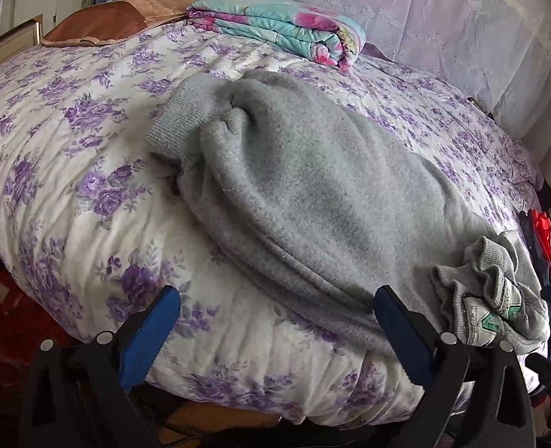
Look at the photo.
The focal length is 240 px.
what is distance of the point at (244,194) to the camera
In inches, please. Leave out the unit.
4.0
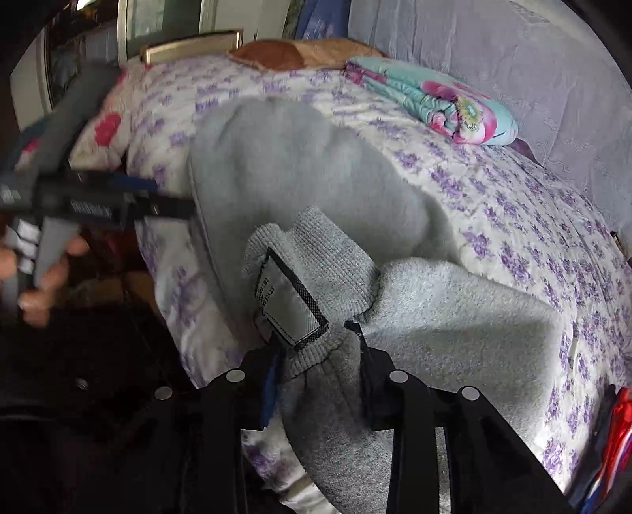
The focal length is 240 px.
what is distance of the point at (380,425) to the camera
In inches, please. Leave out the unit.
2.7
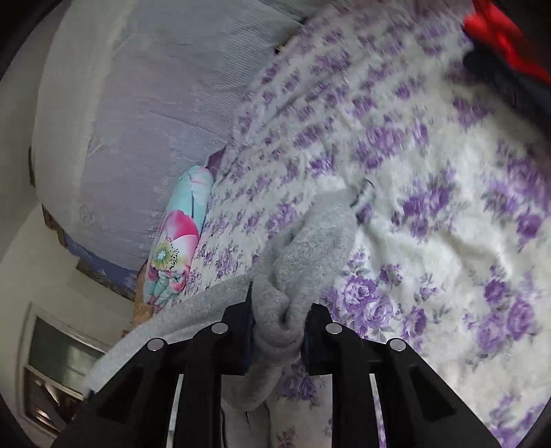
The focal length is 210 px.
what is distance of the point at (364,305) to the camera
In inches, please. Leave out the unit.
5.4
